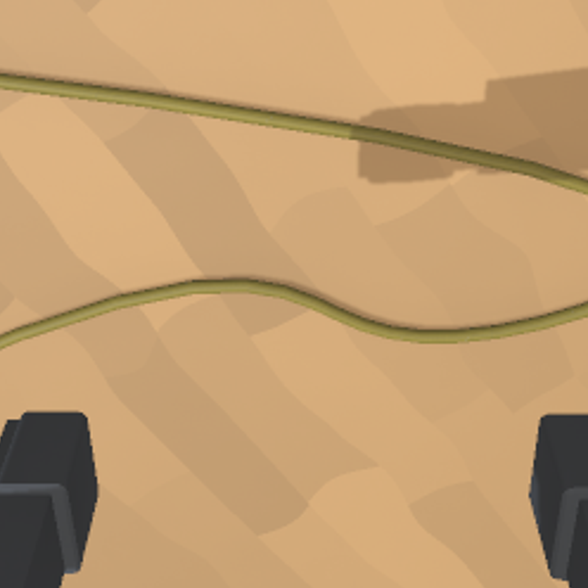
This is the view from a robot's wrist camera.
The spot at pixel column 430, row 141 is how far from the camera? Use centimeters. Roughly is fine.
21 centimeters from the camera.
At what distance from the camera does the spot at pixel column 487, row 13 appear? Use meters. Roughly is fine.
It's roughly 0.20 meters from the lens.
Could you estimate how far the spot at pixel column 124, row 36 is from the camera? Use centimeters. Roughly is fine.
Looks like 20 centimeters.
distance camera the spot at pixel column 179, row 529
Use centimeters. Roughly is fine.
Estimated at 29 centimeters.
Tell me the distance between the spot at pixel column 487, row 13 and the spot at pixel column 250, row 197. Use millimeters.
My estimate is 68 millimeters.
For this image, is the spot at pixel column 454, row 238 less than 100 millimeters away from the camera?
no
